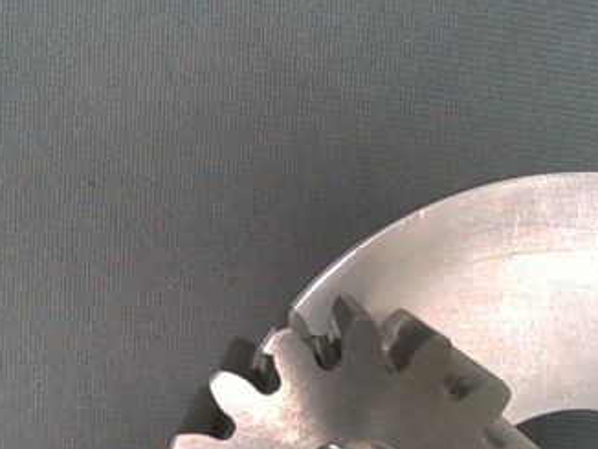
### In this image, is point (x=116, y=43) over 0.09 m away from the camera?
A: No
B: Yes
B

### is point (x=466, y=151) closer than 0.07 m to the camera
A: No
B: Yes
A

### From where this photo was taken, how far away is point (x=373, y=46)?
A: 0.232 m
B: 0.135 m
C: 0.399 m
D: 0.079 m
B

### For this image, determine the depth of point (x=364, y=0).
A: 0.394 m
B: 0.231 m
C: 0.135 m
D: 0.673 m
C

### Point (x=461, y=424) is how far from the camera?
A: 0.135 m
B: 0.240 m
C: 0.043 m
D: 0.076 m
D

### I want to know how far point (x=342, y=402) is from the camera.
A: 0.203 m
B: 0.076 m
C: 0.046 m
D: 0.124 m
B

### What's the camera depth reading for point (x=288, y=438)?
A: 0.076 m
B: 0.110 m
A

